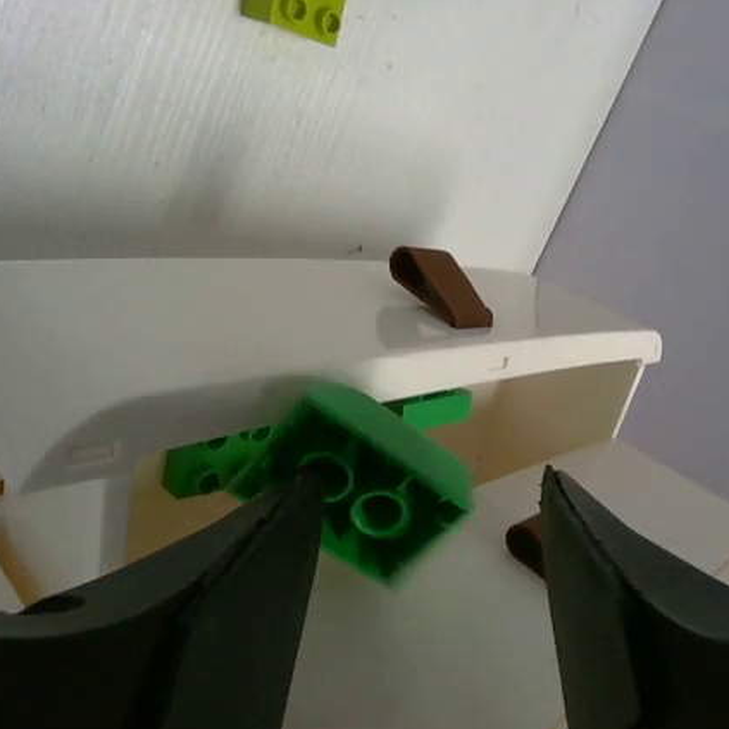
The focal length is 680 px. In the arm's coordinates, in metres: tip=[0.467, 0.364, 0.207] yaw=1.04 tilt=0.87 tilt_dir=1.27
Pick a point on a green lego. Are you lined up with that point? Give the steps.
Green lego: at (323, 18)
Where the gripper would land if lowered vertically: (430, 481)
Error right in the image: about 0.110 m, after correcting for the viewing angle (in raw pixels, the point is left of the landing spot)
Error up in the image: about 0.056 m
Image right, in the arm's axes = (cos(yaw), sin(yaw)) = (cos(1.04), sin(1.04)) = (0.506, 0.862)
Image up, in the arm's axes = (-sin(yaw), cos(yaw)) = (-0.862, 0.506)
Move = error right * image right + error up * image up = 0.110 * (0.506, 0.862) + 0.056 * (-0.862, 0.506) = (0.007, 0.123) m
Goal = tip + move = (0.467, 0.364) + (0.007, 0.123) = (0.474, 0.487) m
Length of the move = sqrt(0.007^2 + 0.123^2) = 0.123 m
Lined up (within 0.02 m)? 0.123 >= 0.02, so no
